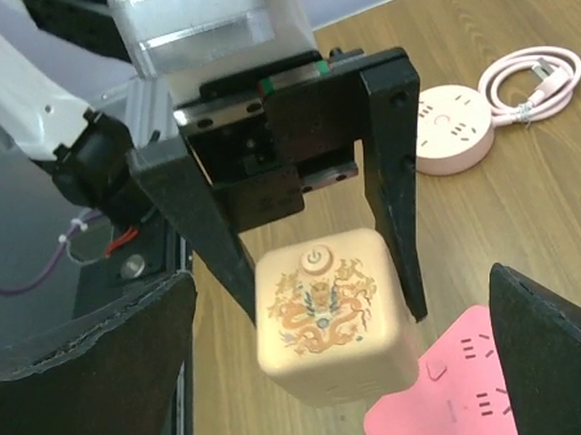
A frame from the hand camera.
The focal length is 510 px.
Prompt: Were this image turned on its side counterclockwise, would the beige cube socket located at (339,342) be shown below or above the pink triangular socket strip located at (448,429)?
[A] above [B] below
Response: [B]

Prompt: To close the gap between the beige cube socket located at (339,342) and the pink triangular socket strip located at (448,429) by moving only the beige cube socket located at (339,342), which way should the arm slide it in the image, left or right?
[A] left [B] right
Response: [B]

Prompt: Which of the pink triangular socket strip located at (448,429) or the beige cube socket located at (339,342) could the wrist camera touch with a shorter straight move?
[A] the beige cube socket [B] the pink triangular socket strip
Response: [A]

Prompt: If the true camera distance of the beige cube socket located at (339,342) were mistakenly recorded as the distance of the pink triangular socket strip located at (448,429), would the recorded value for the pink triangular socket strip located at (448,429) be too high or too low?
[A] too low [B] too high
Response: [A]

